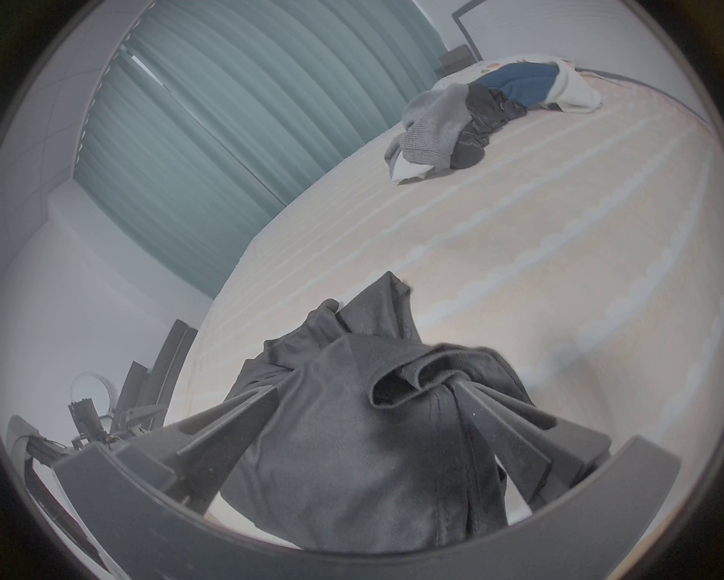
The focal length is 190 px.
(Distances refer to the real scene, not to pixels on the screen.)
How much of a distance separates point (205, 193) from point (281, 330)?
1741mm

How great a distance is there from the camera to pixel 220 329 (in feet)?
1.728

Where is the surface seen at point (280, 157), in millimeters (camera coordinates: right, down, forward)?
(-589, -967, 1187)

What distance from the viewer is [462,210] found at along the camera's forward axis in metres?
0.204

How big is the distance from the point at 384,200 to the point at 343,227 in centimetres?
9.3

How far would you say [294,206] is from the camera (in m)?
0.982

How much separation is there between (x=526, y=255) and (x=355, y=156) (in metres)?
0.978

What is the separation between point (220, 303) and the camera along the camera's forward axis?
2.553 feet

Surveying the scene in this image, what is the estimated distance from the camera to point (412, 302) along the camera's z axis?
0.586 ft

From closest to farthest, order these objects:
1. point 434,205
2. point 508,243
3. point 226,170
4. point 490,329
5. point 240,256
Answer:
point 490,329
point 508,243
point 434,205
point 226,170
point 240,256

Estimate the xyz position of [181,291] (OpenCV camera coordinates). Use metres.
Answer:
(-2.086, 0.009, 1.756)

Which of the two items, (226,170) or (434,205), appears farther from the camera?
(226,170)

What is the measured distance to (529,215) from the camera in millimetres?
144

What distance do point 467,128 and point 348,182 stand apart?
0.417m

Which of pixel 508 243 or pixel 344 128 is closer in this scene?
pixel 508 243

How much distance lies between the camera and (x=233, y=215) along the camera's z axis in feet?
4.689

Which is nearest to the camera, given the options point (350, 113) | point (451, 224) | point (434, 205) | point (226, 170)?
point (451, 224)

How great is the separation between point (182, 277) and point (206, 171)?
1.341 metres

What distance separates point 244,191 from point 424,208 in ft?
5.320

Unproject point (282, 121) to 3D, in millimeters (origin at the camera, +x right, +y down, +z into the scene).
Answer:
(-540, -1153, 1011)

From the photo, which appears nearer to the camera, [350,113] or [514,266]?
[514,266]

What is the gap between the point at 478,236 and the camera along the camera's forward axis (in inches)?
6.74

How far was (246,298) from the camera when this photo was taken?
51.8 centimetres
